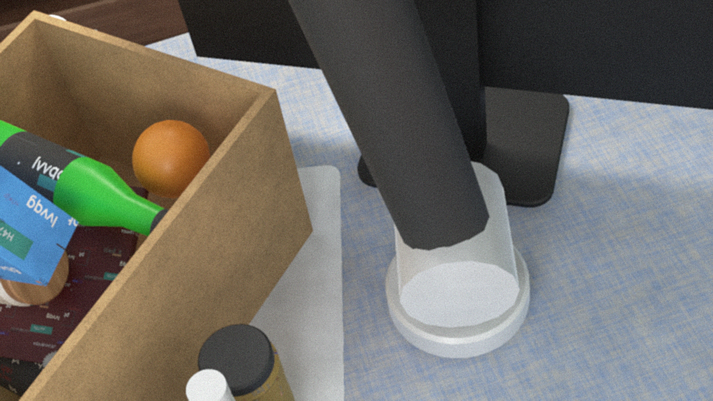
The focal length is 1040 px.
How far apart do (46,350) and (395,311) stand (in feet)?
1.095

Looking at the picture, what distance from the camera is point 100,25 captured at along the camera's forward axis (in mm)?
1904

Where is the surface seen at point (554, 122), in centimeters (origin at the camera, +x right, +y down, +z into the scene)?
(22.3, -8.8, 117.2)

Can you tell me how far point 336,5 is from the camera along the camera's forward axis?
2.284 feet

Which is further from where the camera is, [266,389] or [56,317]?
[56,317]

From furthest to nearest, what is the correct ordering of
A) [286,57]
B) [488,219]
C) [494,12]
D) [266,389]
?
[286,57] > [494,12] > [488,219] > [266,389]

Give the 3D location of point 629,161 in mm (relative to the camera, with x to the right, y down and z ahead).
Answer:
(299, -42, 1136)

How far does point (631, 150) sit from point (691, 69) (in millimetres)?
157

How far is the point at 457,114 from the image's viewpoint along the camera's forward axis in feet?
3.635

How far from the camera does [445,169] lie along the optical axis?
84.5 cm

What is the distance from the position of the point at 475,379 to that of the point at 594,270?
173 millimetres

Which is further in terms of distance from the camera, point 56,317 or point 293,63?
point 293,63

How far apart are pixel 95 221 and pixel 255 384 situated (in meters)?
0.223

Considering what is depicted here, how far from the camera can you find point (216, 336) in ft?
2.910

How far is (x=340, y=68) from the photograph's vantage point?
2.451ft

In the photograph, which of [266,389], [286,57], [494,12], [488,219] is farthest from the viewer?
[286,57]

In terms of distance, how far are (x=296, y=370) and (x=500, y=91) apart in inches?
16.39

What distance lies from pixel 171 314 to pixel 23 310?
16.6 centimetres

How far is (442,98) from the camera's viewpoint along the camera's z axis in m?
0.810

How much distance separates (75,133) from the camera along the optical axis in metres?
1.182

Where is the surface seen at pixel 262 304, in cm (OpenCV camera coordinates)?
(-9.8, 10.8, 107.7)

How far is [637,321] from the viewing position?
1013mm

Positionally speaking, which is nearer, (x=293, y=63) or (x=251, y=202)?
(x=251, y=202)
